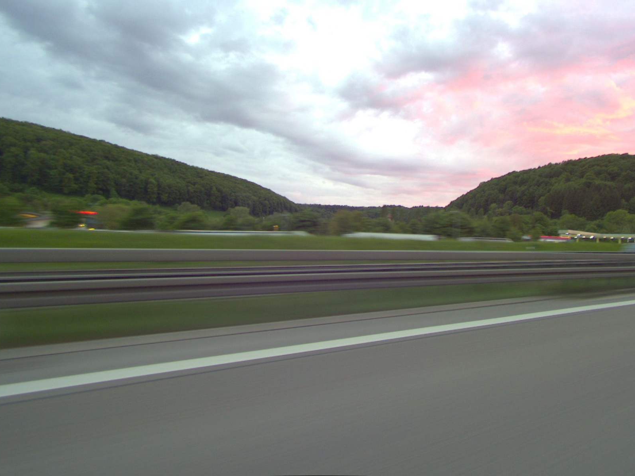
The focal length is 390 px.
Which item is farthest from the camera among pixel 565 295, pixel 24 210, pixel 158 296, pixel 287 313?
pixel 24 210

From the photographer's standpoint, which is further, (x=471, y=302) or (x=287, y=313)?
(x=471, y=302)

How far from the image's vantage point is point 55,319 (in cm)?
556

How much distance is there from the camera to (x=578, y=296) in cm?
1167

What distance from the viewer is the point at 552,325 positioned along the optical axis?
737 centimetres

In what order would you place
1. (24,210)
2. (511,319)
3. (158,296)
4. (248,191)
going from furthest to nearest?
(24,210), (248,191), (511,319), (158,296)

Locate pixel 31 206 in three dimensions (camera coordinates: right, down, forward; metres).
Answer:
(-44.27, -4.65, 61.15)

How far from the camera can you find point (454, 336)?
6.33 meters

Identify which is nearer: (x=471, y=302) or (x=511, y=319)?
(x=511, y=319)

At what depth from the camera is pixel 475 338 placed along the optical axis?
6212 millimetres

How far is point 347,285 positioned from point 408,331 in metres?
1.45

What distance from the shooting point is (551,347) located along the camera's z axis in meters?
5.81

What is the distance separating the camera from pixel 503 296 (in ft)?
32.3

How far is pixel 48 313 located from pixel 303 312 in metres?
3.93

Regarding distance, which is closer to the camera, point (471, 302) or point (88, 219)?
point (471, 302)

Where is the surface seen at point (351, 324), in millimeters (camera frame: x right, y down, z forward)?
(602, 1489, 6985)

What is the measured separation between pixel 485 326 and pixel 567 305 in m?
4.63

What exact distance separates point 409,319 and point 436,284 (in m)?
1.37

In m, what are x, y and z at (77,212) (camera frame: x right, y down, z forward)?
(-38.28, -3.90, 62.96)

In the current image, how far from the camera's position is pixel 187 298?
5943 millimetres

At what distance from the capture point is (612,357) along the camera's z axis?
5385 millimetres

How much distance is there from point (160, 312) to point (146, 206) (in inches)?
2706

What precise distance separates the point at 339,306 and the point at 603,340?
4.44m
